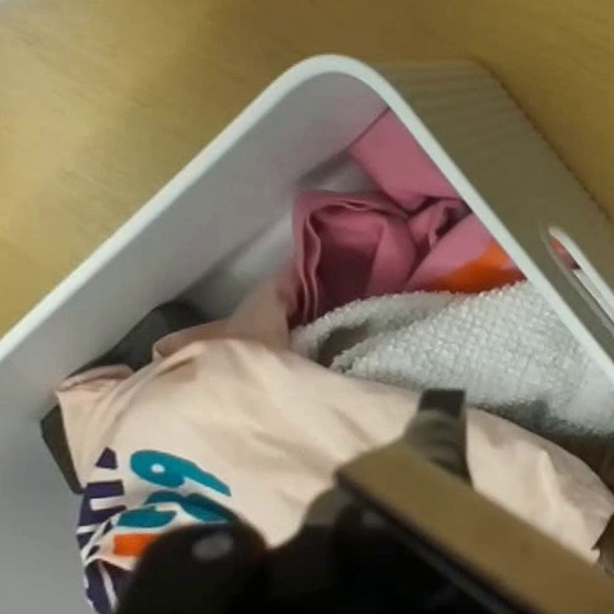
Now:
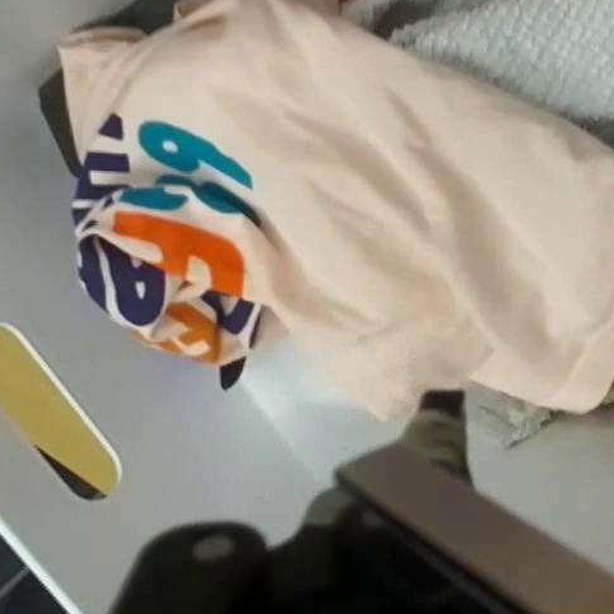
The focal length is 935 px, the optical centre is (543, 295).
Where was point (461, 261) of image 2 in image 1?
hidden
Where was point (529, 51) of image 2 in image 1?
[446, 359]
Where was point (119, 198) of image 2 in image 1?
[117, 522]
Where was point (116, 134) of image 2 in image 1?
[111, 465]
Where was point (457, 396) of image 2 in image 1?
on the gripper
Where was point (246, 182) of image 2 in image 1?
[225, 491]
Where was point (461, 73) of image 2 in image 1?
[393, 386]
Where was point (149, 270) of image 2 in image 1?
hidden
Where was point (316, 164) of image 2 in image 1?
[282, 474]
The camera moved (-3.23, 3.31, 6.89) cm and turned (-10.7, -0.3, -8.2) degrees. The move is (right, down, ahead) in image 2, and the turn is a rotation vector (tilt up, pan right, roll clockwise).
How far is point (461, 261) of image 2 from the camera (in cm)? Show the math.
In image 1: hidden, so can't triangulate
Depth by eye ≈ 35.5 cm
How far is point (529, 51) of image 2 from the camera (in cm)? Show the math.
In image 1: (446, 359)
Lens distortion: small
With the camera's turn undone = (446, 359) rotated by (10.7, 0.3, 8.2) degrees = (455, 170)
Disparity in y = 170 - 51 = 119 px
Pixels from centre = 170 - 295 = -125 px
Depth = (focal length · move down - pixels from centre · move ahead) / disparity = (935 · 3.31 - (-125) · 6.89) / 119 = (3094.85 - (-861.25)) / 119 = 3956.1 / 119 = 33.2 cm
